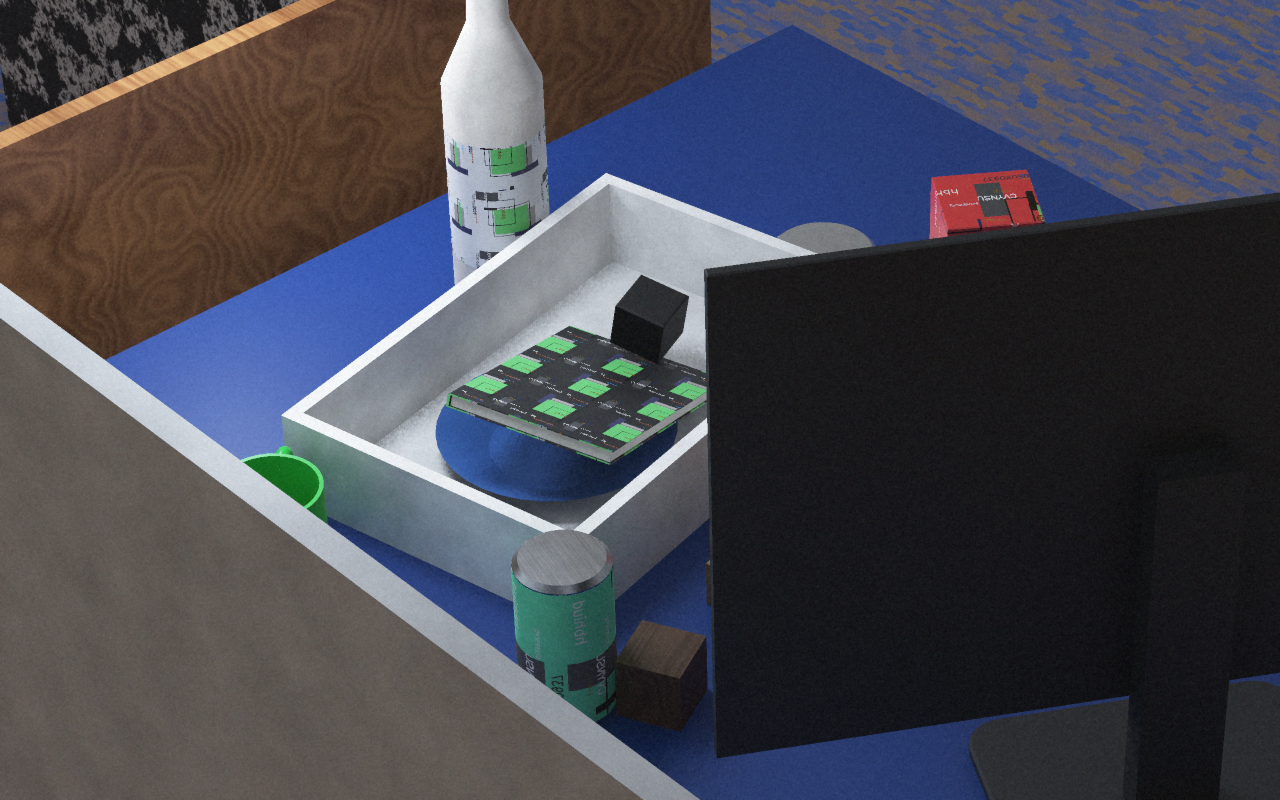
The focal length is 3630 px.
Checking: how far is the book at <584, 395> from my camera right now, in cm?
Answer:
I'd estimate 259 centimeters.
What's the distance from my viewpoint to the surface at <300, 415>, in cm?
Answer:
256 centimeters from the camera.
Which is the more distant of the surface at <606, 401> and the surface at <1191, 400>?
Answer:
the surface at <606, 401>
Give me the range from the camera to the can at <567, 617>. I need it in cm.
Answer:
Looks like 233 centimeters.
